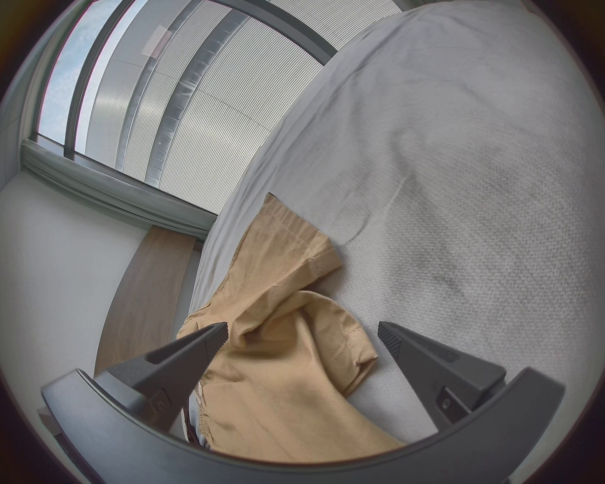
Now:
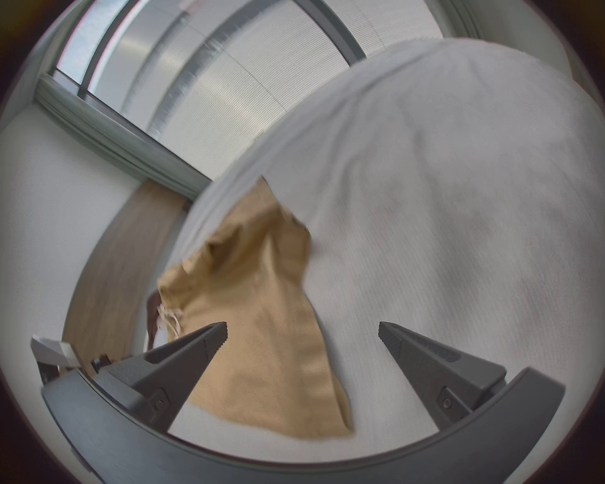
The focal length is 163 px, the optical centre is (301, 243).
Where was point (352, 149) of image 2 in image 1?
[381, 123]
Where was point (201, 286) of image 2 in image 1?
[225, 342]
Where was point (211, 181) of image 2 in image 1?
[217, 216]
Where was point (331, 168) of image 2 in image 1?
[363, 151]
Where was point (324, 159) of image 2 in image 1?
[347, 146]
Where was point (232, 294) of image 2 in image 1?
[268, 355]
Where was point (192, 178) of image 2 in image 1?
[197, 217]
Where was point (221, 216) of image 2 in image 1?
[233, 249]
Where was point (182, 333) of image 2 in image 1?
[215, 395]
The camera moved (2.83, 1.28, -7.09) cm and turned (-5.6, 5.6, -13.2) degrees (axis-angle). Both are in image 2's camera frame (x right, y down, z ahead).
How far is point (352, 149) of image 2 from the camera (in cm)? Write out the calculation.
In image 1: (381, 123)
Lens distortion: too large to triangulate
Estimated depth ≈ 20.9 cm
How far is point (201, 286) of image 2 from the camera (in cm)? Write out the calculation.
In image 1: (225, 342)
Lens distortion: too large to triangulate
Estimated depth ≈ 27.6 cm
